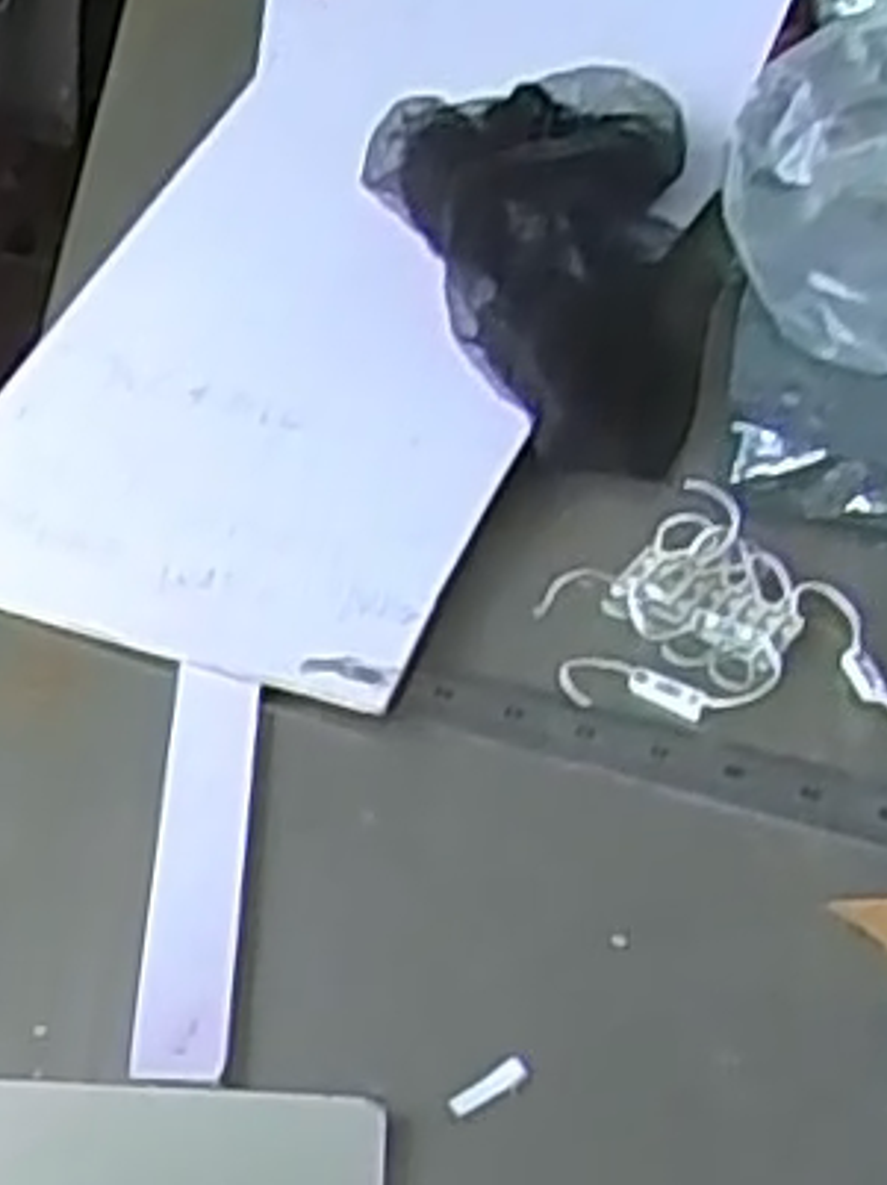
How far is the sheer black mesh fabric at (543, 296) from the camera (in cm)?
73.2
